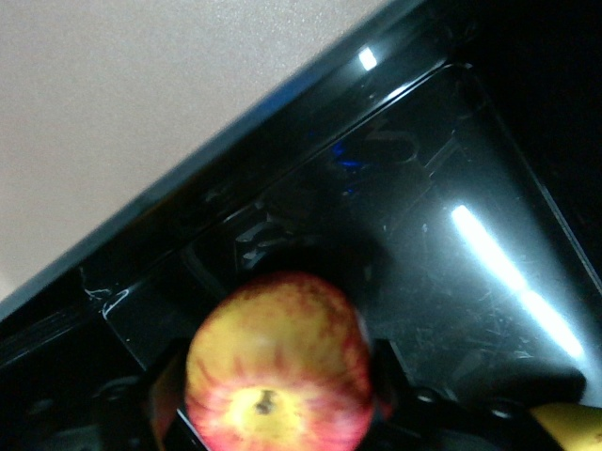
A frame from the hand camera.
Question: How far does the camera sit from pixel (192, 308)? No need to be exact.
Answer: 19 cm

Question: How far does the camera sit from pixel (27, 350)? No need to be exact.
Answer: 16 cm

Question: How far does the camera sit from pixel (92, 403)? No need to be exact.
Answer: 11 cm

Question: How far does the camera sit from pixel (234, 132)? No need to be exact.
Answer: 7 cm

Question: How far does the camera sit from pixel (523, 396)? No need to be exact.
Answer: 18 cm

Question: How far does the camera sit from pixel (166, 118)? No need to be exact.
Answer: 17 cm

